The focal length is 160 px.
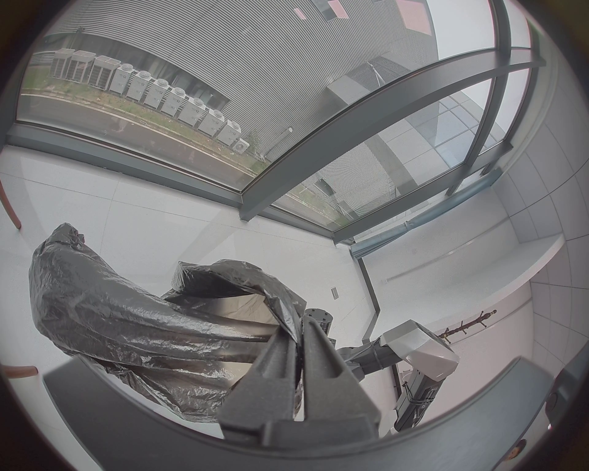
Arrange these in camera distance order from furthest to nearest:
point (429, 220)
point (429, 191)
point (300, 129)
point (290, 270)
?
point (429, 220) > point (429, 191) > point (290, 270) > point (300, 129)

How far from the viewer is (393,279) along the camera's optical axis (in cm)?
222.4

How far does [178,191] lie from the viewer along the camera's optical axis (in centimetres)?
59.9

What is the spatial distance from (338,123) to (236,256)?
30.12 inches

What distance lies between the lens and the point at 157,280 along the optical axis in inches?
16.44

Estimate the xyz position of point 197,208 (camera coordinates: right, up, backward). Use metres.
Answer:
(-0.450, 0.122, -0.663)

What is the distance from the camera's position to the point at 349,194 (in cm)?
121.7

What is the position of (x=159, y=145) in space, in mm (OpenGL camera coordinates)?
(-516, 340, -434)

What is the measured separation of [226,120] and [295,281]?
97.9cm

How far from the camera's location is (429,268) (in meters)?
1.94

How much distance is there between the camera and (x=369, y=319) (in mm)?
2112

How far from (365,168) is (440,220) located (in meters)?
1.99

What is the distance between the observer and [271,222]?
111.8 cm

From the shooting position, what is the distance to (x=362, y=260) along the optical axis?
8.320ft

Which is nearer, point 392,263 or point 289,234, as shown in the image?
point 289,234

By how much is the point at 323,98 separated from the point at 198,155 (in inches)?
21.80

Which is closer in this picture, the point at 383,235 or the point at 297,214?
the point at 297,214

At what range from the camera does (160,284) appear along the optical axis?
1.389 ft

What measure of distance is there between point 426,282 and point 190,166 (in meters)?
2.97

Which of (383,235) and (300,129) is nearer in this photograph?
(300,129)

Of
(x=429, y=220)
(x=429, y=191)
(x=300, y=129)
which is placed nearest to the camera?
(x=300, y=129)

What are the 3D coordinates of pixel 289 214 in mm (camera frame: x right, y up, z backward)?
(-44, 169, -1273)

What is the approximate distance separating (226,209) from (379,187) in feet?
3.95
